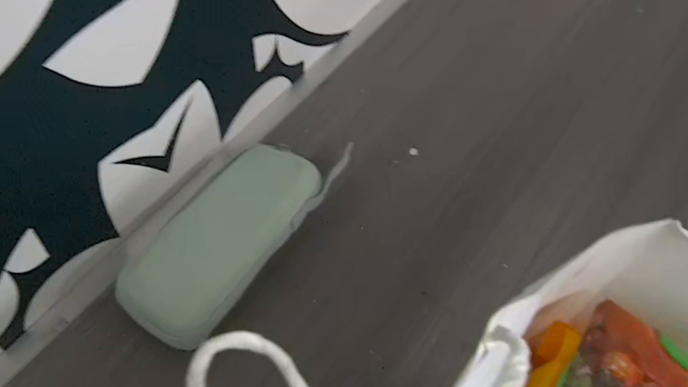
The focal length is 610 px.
Quick check: width of the pale green case? Round it.
Answer:
around 7 cm
How long do you think the pale green case is? Round it.
Answer:
around 17 cm
